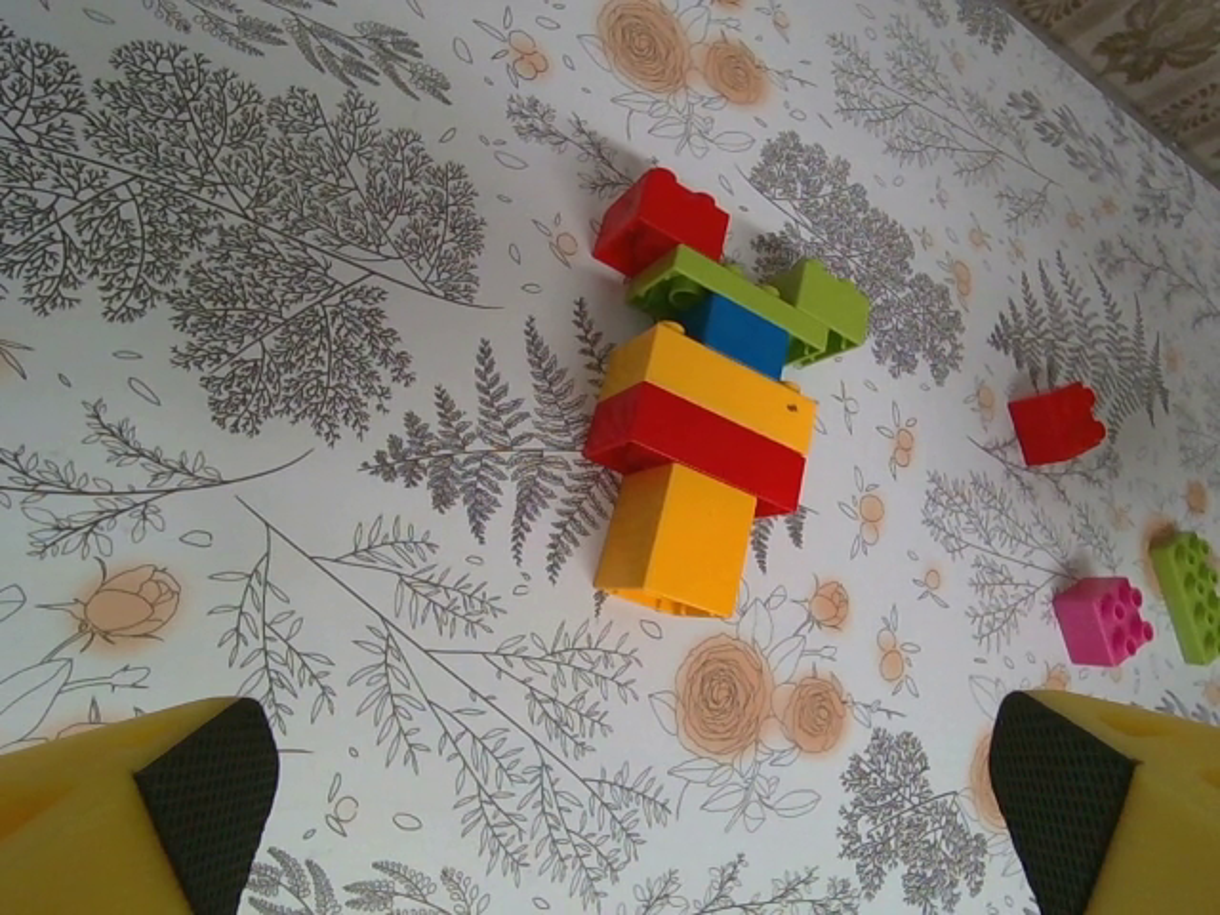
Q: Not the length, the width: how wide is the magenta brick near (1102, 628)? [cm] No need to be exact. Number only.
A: 3
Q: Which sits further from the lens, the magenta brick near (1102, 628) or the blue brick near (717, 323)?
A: magenta brick
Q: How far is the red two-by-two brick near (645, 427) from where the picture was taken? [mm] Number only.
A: 215
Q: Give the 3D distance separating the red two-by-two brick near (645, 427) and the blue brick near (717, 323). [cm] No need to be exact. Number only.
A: 5
